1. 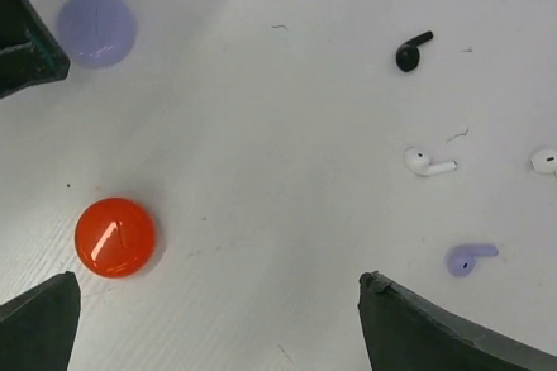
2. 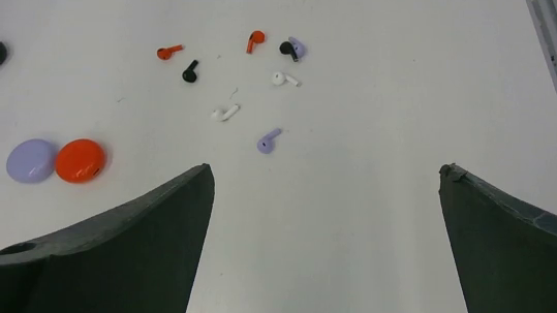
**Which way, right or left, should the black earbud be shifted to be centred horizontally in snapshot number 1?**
Left.

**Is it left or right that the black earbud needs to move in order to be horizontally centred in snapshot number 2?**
Right.

